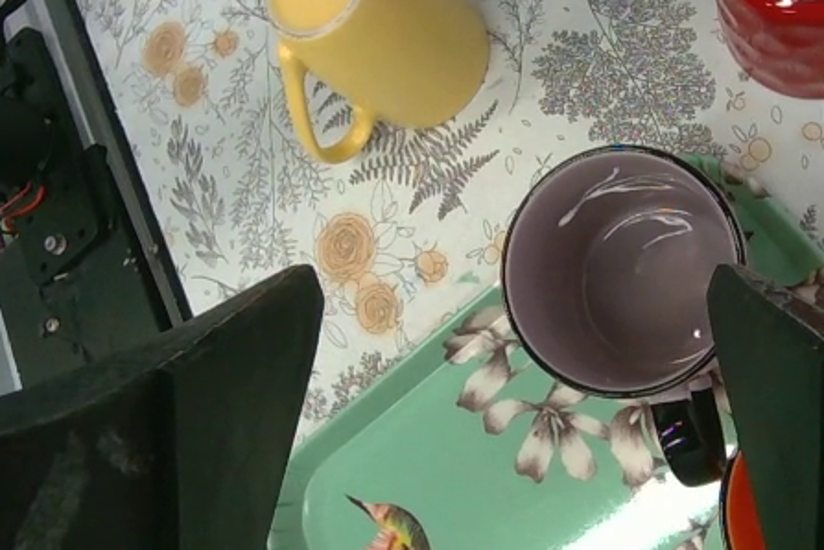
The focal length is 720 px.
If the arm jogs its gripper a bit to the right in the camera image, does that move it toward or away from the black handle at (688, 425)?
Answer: toward
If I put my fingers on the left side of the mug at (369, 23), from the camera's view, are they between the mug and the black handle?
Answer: no
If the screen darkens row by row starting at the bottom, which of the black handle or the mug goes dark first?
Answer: the black handle
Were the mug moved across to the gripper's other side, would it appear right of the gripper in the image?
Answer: yes
